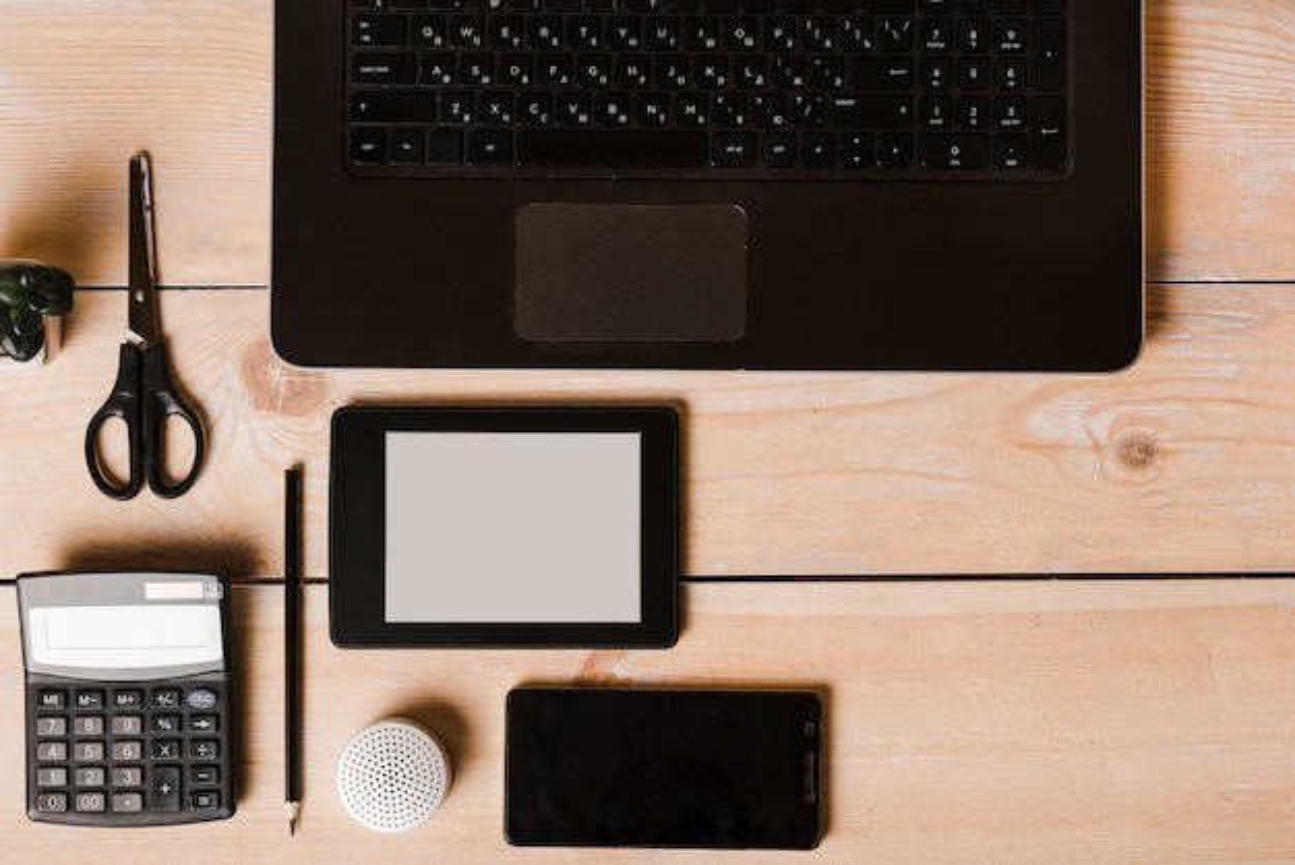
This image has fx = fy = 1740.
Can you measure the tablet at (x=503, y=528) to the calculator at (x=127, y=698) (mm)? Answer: Approx. 195 mm.
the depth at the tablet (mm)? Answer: Approx. 844 mm.
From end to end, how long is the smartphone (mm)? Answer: Approx. 153 mm.
